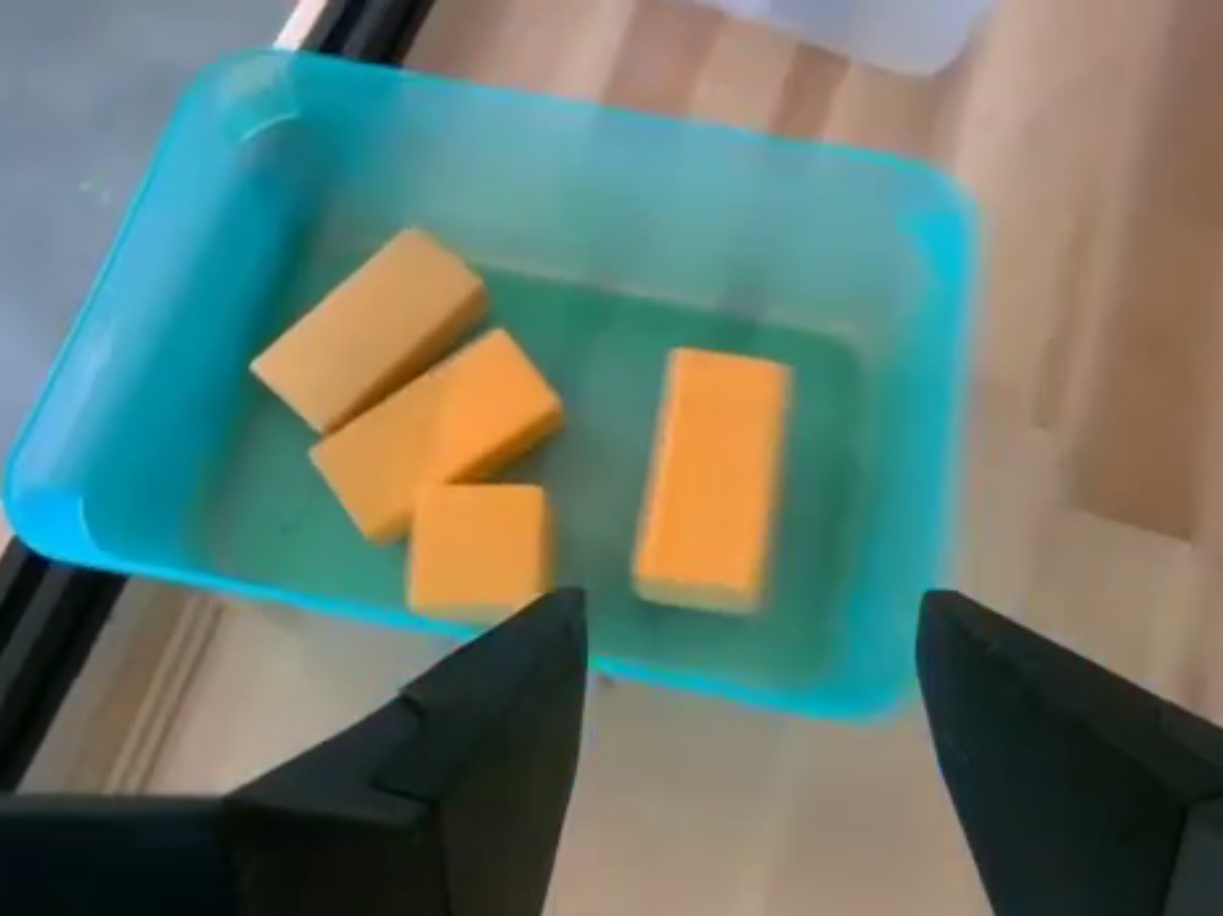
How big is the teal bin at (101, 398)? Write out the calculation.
Physical span: about 19.1 cm
Edges: (95, 280), (959, 458)
Span in the image = sqrt((959 - 95)^2 + (458 - 280)^2) = 882 px
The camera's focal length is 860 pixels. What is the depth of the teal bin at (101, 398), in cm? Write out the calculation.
Depth = focal length * physical span / span in the image = 860 * 19.1 / 882 = 18.6 cm
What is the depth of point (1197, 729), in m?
0.07
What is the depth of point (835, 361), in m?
0.25
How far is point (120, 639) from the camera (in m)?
0.22
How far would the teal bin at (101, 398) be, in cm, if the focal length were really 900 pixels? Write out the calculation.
Depth = focal length * physical span / span in the image = 900 * 19.1 / 882 = 19.5 cm
